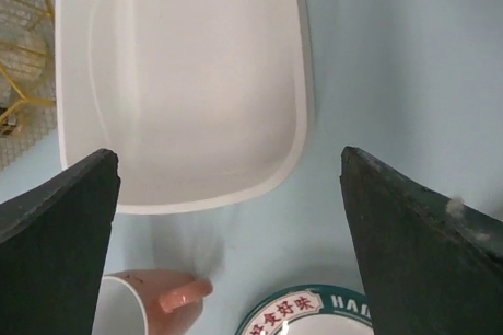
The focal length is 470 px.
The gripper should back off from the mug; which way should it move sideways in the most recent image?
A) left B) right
B
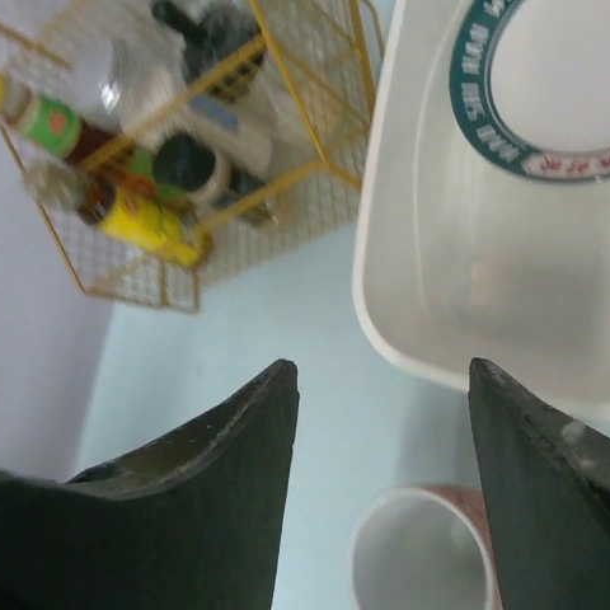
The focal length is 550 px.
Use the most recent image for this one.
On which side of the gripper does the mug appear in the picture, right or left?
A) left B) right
B
